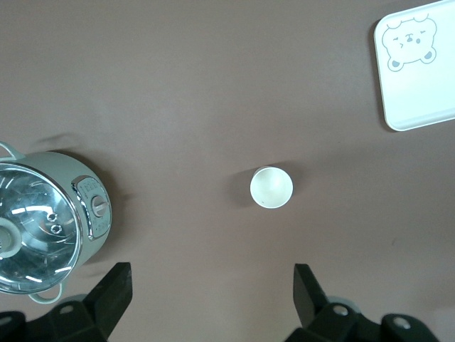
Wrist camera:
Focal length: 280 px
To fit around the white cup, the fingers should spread 8.0 centimetres.
